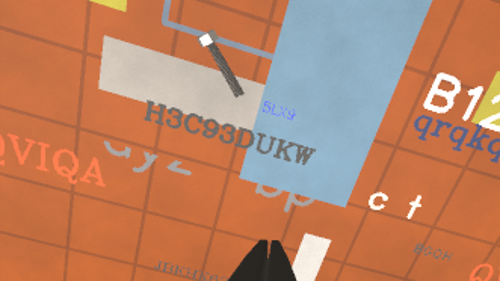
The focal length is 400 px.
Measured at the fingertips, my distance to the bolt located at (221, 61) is 4.8 inches.
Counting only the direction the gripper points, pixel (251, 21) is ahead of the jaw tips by 4.7 inches.
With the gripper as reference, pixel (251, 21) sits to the left.
